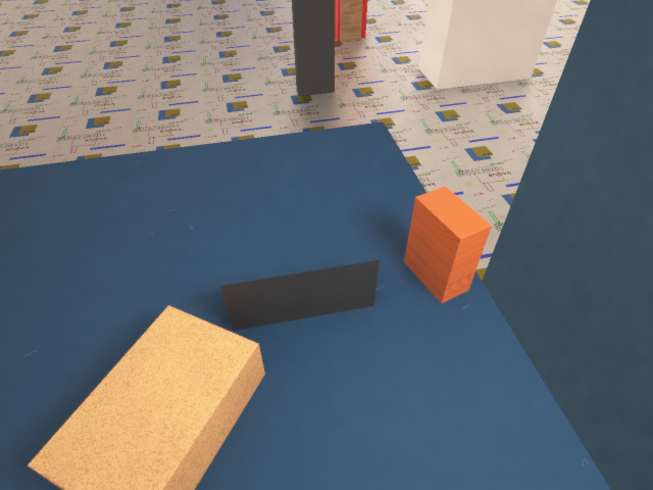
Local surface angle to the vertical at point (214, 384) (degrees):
90
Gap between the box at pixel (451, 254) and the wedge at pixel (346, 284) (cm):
5.0
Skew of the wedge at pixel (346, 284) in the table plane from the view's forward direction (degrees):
78
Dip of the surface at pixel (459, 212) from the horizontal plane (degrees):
0
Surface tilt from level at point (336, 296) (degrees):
90
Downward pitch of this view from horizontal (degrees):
46
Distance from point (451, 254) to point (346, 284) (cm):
10.2
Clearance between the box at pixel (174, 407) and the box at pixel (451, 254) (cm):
19.1
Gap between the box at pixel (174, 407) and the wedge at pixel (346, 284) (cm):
2.7
